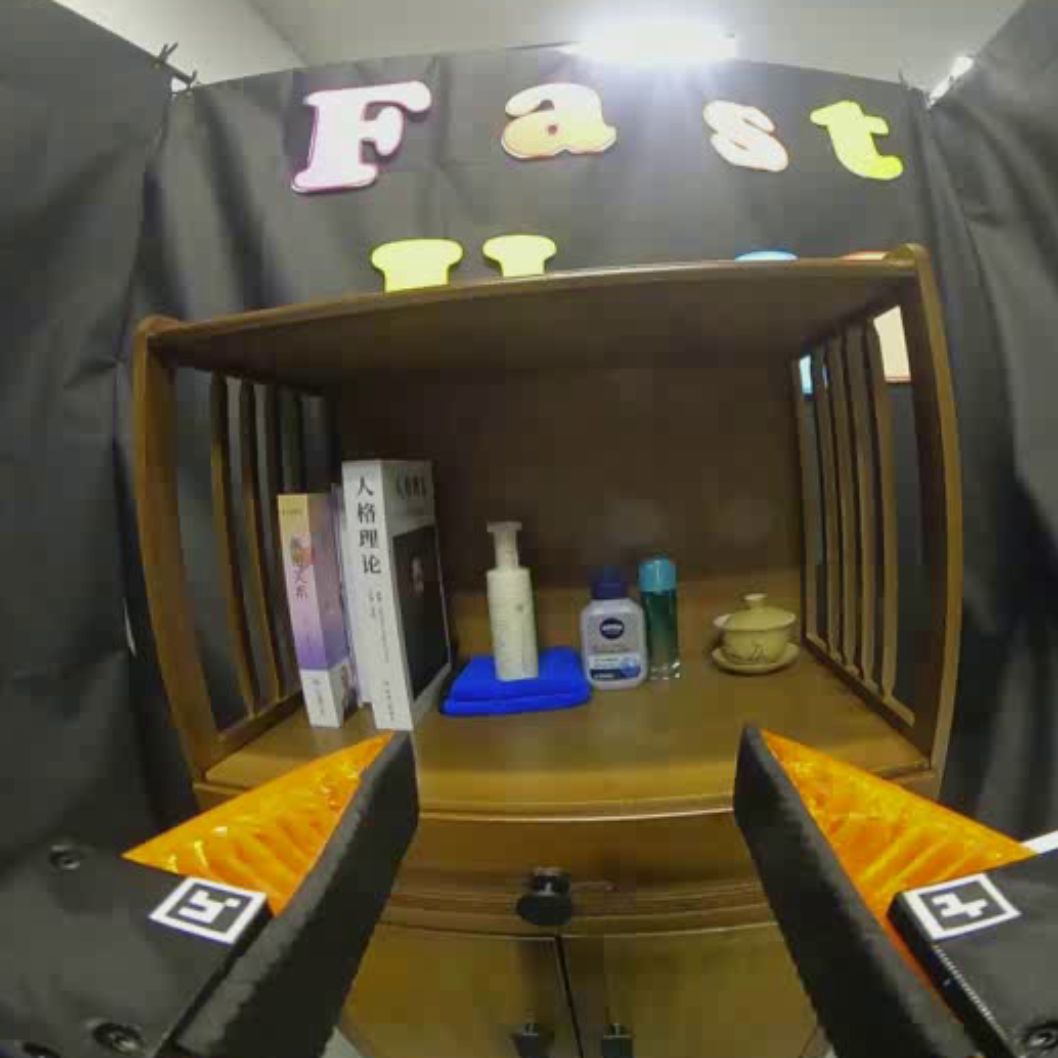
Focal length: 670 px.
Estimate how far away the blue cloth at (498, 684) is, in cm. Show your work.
True size ≈ 12.6 cm
Edges: (448, 691), (584, 674)
Size in the image = √((584 - 448)² + (691 - 674)²) = 137 px
Distance = focal length × true size / size in the image = 670 × 12.6 / 137 = 61.6 cm
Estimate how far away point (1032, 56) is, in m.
0.922
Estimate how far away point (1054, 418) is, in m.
0.939
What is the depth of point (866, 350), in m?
0.502
